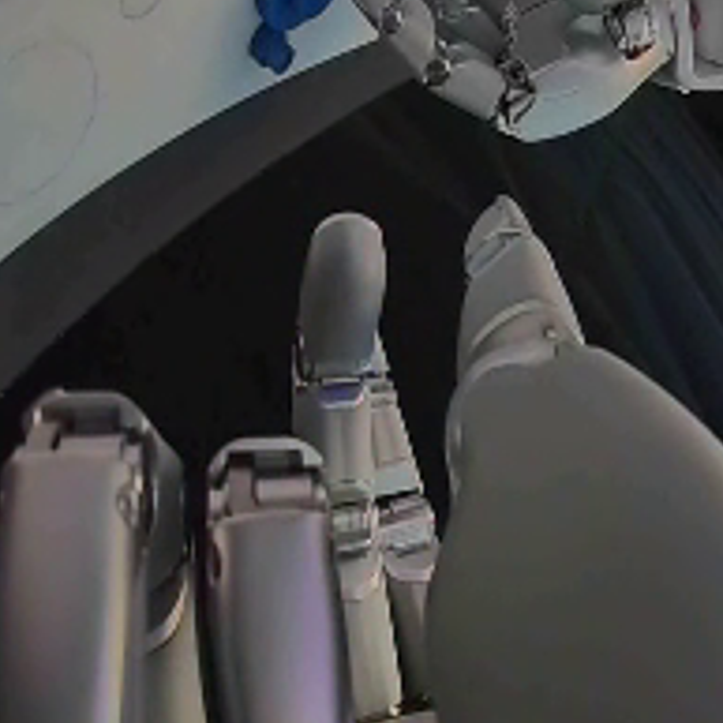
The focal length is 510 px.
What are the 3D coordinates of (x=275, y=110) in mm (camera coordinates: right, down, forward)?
(-71, -155, 379)

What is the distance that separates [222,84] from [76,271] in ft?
0.401

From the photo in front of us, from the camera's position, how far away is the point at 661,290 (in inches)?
49.87

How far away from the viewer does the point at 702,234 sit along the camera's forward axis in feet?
5.261

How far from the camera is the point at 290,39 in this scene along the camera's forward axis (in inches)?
12.35

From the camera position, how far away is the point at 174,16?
21.2 centimetres

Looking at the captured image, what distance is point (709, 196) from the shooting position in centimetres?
180.8

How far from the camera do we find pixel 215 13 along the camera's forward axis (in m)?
0.234

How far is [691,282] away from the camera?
1.396m

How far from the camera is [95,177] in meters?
0.239

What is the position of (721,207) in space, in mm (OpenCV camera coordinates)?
(1585, -601, 1848)

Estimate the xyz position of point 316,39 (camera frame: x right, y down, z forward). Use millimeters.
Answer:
(-38, -182, 338)

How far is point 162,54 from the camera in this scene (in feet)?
0.735
